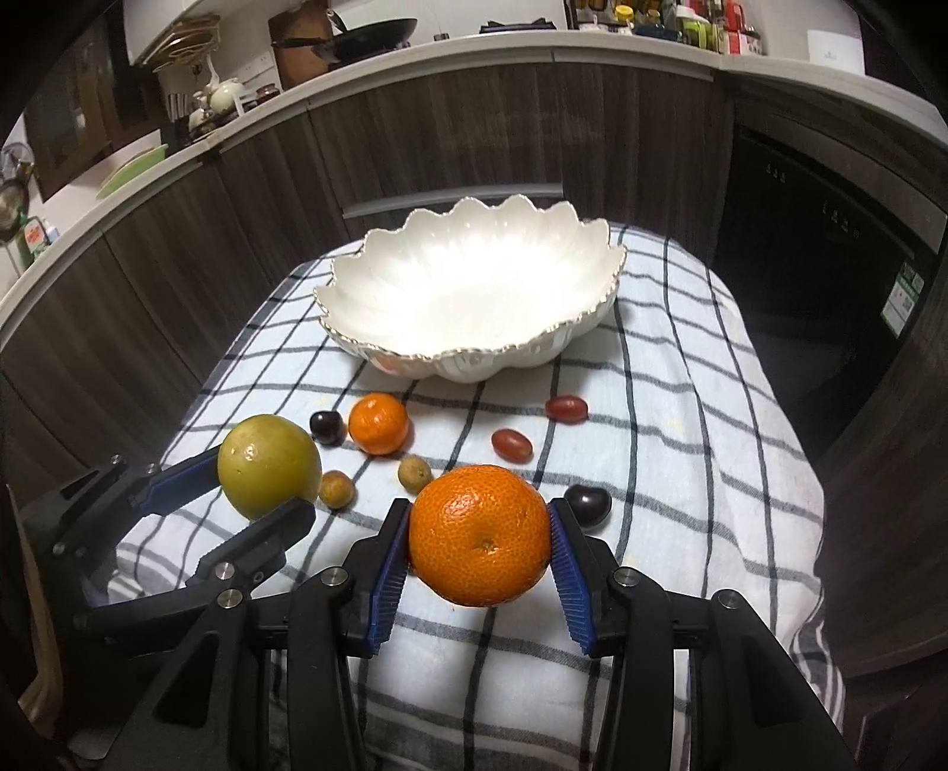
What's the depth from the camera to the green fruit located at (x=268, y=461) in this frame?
120 millimetres
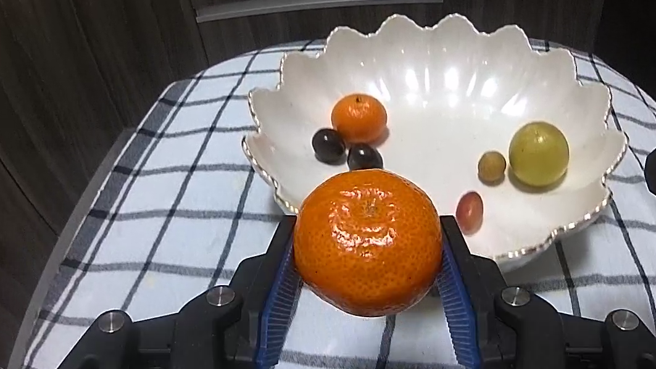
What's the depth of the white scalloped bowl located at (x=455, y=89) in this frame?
369 millimetres
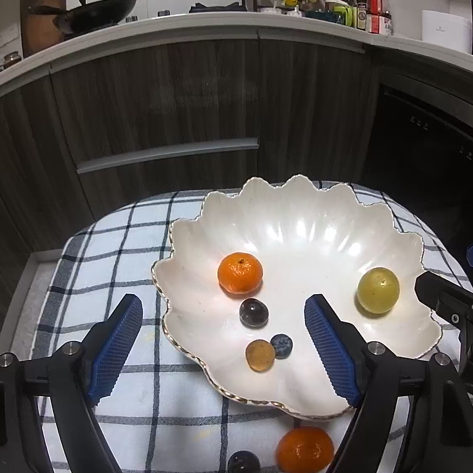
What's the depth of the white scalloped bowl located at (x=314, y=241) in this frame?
312 millimetres
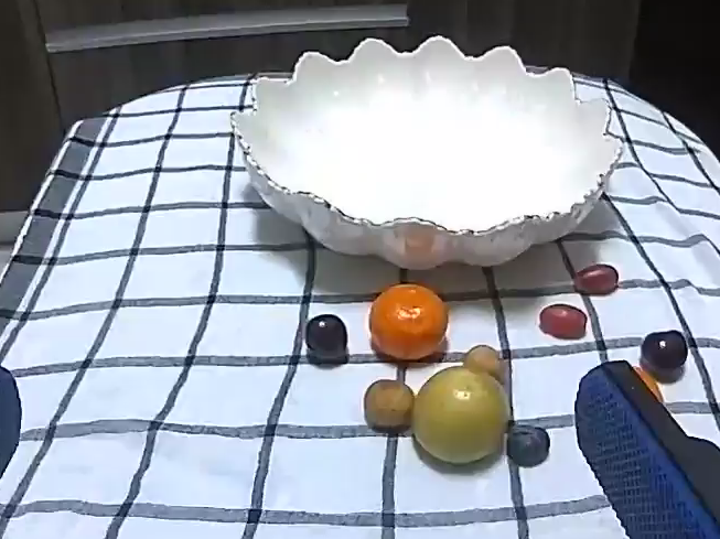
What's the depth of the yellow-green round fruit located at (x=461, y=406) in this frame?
295 millimetres
